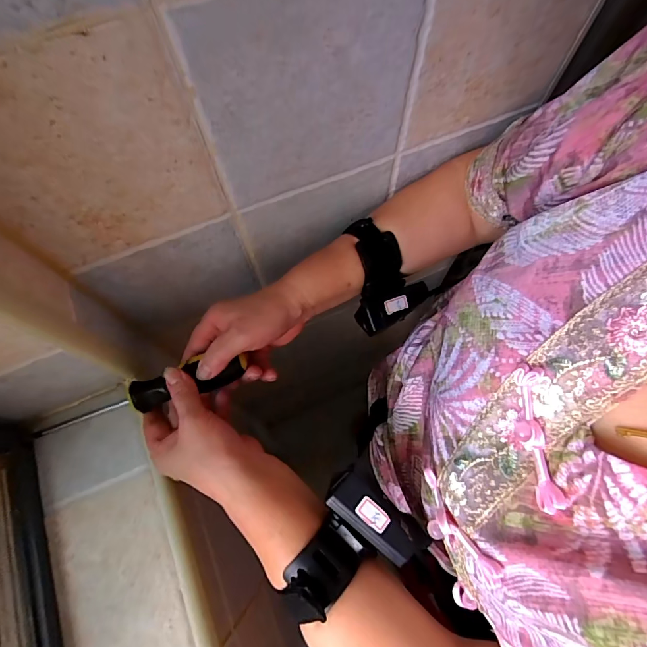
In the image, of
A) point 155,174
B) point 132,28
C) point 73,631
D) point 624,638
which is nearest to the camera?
point 624,638

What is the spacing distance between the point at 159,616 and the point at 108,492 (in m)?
0.11

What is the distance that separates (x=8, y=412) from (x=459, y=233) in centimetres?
42.3

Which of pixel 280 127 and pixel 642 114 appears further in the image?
pixel 280 127

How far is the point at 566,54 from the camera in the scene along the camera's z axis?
0.31 meters

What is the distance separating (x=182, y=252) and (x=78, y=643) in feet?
1.03

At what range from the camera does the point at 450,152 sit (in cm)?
36.5

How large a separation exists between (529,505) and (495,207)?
20.7 centimetres

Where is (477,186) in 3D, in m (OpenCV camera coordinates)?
(0.123, -0.110, 0.309)

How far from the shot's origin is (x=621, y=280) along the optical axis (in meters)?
0.18

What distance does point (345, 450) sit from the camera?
1268 mm

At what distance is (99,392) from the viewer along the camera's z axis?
0.36m

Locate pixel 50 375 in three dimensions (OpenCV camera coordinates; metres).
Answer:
(-0.213, 0.040, 0.300)

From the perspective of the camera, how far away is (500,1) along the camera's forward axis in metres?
0.24

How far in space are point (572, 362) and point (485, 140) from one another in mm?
269

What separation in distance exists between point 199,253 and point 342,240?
0.13m

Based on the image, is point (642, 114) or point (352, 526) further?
point (352, 526)

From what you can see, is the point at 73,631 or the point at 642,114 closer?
the point at 642,114

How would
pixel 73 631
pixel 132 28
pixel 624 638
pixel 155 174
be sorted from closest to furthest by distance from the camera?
1. pixel 624 638
2. pixel 132 28
3. pixel 155 174
4. pixel 73 631

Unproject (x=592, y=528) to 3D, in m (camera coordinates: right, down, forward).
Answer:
(0.123, 0.093, 0.175)

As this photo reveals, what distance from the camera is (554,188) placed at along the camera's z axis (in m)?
0.23

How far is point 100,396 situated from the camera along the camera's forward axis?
1.187 feet

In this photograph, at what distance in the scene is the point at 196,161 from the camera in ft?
0.84
